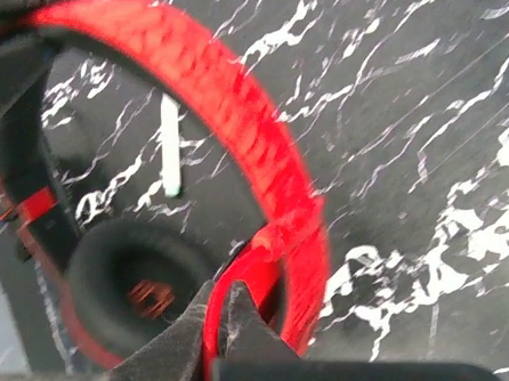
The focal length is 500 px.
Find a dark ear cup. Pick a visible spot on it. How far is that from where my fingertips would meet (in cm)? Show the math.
Where the fingertips would meet: at (222, 290), depth ≈ 14.9 cm
Dark ear cup: at (138, 272), depth ≈ 26.9 cm
Forward = object depth - fingertip depth = 26.9 - 14.9 = 12.0 cm
Right of the fingertips ≈ -5.2 cm
Down from the fingertips ≈ 0.4 cm
Total distance = √(forward² + right² + down²) = √(12.0² + (-5.2)² + 0.4²) = 13.1 cm
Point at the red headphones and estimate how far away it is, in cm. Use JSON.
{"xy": [142, 32], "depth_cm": 16.3}
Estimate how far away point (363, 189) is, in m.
0.333
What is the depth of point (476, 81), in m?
0.305
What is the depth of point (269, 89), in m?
0.383
